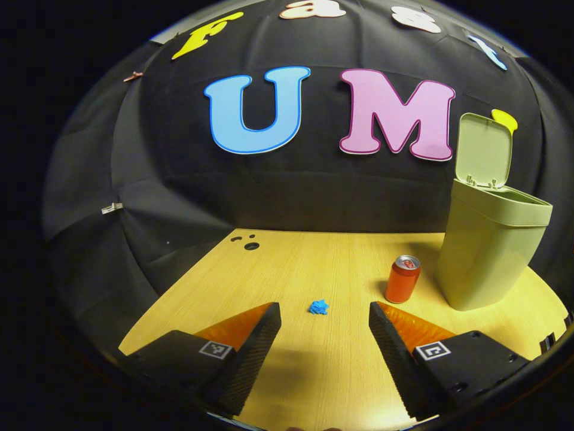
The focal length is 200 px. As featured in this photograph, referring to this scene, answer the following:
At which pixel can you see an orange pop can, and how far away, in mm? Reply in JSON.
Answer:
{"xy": [402, 279], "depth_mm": 305}

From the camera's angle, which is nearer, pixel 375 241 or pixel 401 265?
pixel 401 265

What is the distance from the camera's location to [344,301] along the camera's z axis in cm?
37.2

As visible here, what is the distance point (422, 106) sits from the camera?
36.7 cm

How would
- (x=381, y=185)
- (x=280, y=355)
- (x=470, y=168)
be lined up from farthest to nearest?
1. (x=381, y=185)
2. (x=470, y=168)
3. (x=280, y=355)

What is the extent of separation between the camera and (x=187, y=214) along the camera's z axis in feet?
2.324

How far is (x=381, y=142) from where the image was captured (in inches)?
18.31

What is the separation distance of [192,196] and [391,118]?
74.2cm

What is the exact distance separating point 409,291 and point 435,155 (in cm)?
45.5

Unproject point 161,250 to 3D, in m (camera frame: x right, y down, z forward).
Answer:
(-0.543, 0.156, 0.674)

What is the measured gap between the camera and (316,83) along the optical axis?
0.427 metres

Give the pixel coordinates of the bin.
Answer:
(490, 251)

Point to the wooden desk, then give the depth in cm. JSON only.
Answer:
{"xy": [311, 263], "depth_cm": 52.7}

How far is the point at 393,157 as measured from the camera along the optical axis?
47.7 cm

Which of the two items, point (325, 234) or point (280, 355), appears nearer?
point (280, 355)

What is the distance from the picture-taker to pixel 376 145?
47.4cm

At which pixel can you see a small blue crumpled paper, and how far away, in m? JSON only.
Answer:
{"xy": [317, 307], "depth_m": 0.354}

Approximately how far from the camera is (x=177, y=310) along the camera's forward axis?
0.362m

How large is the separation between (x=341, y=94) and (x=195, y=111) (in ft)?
1.560

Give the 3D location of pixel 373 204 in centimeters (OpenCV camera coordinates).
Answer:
(27.7, -4.3, 57.3)

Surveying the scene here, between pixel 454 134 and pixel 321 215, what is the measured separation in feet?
1.805
